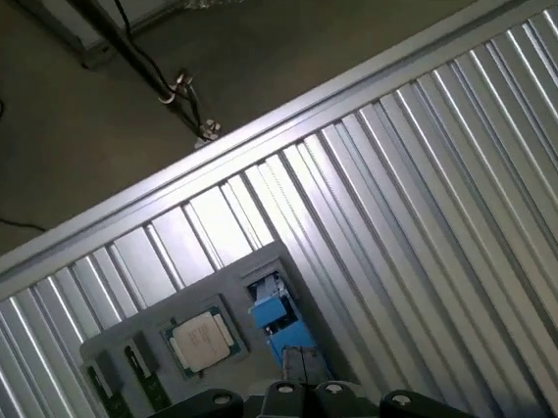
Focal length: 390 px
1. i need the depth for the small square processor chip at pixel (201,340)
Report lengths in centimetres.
Estimated at 32 centimetres.
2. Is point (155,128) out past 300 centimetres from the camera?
no
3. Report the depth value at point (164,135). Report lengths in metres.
The depth is 1.19 metres.
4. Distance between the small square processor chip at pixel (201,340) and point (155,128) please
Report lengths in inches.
About 39 inches.
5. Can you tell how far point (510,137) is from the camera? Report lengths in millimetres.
Roughly 358 millimetres.
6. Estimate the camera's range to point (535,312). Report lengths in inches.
The depth is 14 inches.
